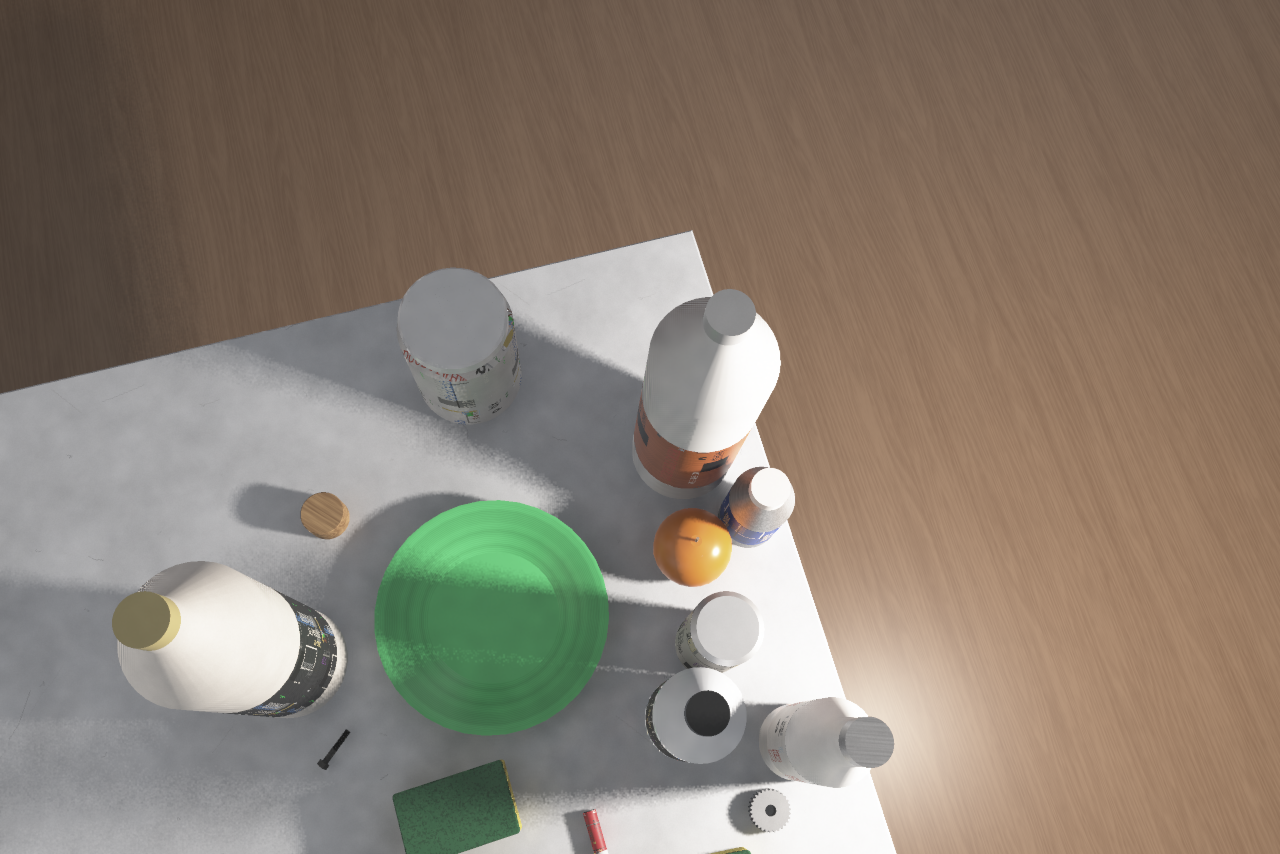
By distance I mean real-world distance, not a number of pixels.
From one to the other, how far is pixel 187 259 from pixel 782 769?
4.136 ft

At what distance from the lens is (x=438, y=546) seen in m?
0.880

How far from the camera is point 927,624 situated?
1.532 meters

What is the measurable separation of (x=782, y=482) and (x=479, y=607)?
0.895 ft

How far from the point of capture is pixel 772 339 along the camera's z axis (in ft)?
2.300

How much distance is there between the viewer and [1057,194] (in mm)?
1744

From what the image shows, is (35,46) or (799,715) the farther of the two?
(35,46)

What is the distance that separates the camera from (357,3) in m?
1.774

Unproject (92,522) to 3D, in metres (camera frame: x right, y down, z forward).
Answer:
(-0.454, 0.079, 0.883)

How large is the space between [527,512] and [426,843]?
26.5 centimetres

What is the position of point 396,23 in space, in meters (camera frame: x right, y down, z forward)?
(-0.404, -0.670, 1.767)

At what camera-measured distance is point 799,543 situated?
1.555 m

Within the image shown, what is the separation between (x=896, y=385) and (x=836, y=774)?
3.317 feet

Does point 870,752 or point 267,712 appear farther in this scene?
point 267,712

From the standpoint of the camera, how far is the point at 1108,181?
1756mm

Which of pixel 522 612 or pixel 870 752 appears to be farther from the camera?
pixel 522 612

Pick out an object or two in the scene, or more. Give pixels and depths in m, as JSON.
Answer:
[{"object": "bottle", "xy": [757, 506], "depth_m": 0.809}]

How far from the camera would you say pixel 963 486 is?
5.228ft
